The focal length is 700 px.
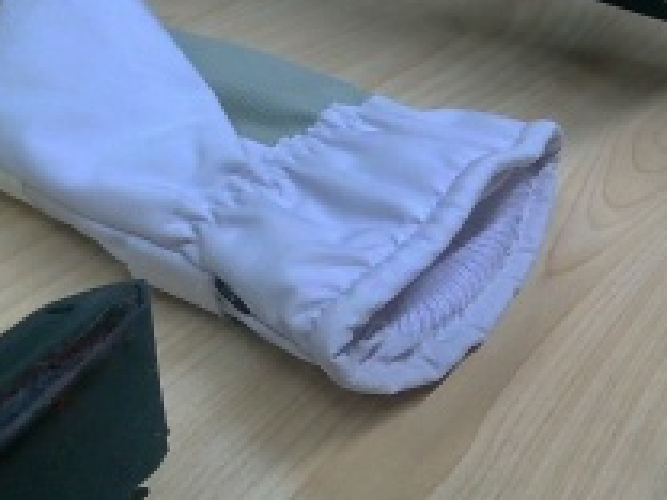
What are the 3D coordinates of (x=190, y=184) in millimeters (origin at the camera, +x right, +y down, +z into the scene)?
(-33, -15, 174)

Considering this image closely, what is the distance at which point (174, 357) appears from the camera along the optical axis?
170 millimetres

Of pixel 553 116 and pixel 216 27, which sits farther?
pixel 216 27

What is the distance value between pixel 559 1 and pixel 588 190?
0.639ft

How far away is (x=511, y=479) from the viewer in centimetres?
14.1

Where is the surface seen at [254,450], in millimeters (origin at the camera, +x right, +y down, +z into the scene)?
(-16, 42, 149)

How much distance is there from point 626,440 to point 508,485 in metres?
0.032

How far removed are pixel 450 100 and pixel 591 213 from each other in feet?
0.281

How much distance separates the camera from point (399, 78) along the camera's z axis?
29.7 centimetres

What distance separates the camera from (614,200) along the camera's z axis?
22.8 cm

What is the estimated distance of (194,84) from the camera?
201mm

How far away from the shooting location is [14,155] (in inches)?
7.58

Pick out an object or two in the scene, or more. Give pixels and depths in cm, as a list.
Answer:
- lilac glove (238, 174): 17.7 cm

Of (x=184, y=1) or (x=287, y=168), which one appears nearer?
(x=287, y=168)

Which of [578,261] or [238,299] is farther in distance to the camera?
[578,261]

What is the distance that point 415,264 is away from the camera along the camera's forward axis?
0.493ft

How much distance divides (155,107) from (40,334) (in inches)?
4.91

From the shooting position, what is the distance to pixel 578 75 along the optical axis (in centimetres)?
30.7
